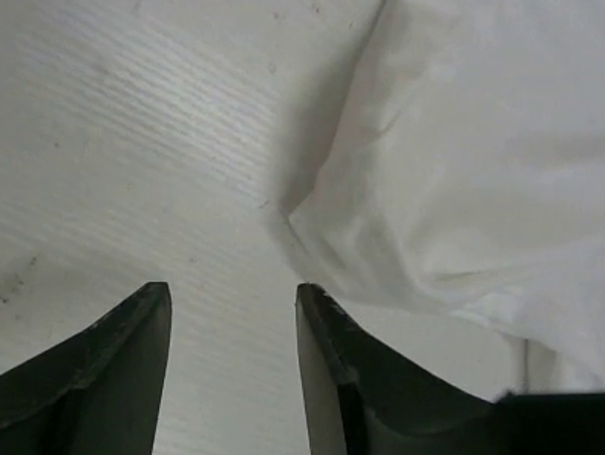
The direct distance between the surface at [17, 209] and the surface at [78, 146] works out to 24 mm.
Comparing the surface at [17, 209] and the surface at [259, 48], the smaller distance from the camera belongs to the surface at [17, 209].
From the viewpoint of this photo, the surface at [207, 371] is 199 mm away.
The segment joining the surface at [207, 371] and the surface at [58, 357] has a length of 111 mm.
Between the surface at [457, 293] and the surface at [58, 357], the nearer to the camera turns out to be the surface at [58, 357].
